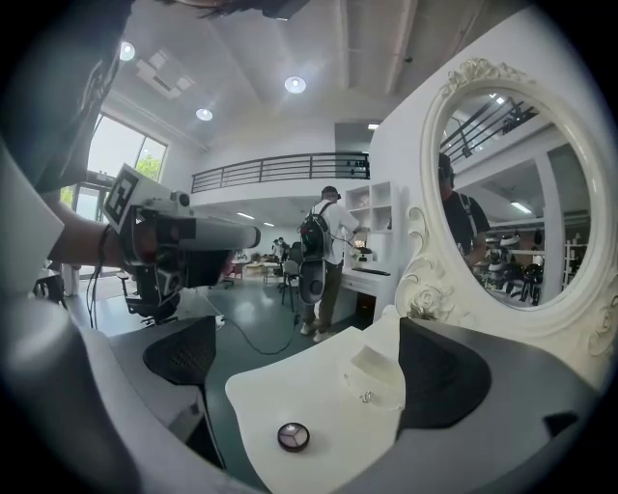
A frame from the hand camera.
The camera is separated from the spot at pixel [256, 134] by 3.75m.
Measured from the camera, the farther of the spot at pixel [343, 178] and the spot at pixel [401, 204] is the spot at pixel [343, 178].
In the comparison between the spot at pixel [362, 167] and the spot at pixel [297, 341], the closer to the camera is the spot at pixel [297, 341].
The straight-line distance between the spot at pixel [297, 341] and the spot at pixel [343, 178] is 3.79m.
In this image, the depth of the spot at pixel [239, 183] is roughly 3.92m.
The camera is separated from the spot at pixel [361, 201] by 1.98m.
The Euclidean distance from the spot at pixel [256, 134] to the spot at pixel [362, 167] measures 3.38m.
